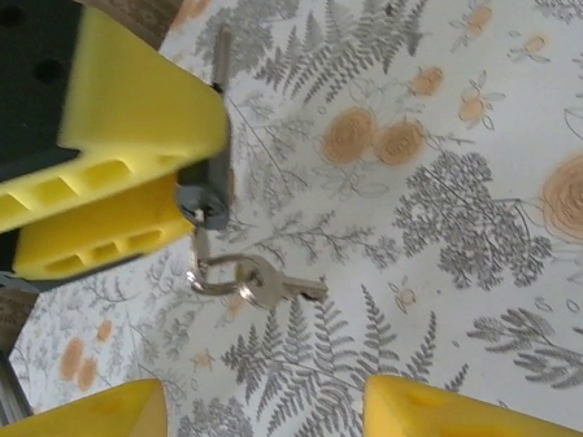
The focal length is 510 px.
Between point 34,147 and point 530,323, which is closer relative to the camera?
point 34,147

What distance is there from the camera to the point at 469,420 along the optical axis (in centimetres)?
7.4

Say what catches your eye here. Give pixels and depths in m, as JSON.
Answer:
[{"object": "key", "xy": [201, 240], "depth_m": 0.148}]

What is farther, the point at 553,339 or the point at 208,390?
the point at 208,390

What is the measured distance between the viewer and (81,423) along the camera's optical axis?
0.236 ft

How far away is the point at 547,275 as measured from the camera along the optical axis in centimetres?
21.4

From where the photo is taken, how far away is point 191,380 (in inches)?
13.23

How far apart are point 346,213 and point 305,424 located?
118 millimetres

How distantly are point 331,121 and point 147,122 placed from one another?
0.244 metres

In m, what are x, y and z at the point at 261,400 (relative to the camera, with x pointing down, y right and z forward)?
(0.103, -0.017, 0.289)

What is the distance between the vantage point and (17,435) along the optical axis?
6.9 centimetres

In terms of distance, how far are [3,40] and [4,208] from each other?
0.035 meters

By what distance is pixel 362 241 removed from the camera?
0.284m

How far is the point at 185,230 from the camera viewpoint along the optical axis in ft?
0.490

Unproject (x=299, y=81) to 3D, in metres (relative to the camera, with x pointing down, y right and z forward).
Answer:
(-0.103, 0.005, 0.379)

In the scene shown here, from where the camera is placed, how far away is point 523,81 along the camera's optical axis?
254mm

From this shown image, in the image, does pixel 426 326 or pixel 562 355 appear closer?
pixel 562 355

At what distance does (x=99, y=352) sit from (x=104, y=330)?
0.063 ft
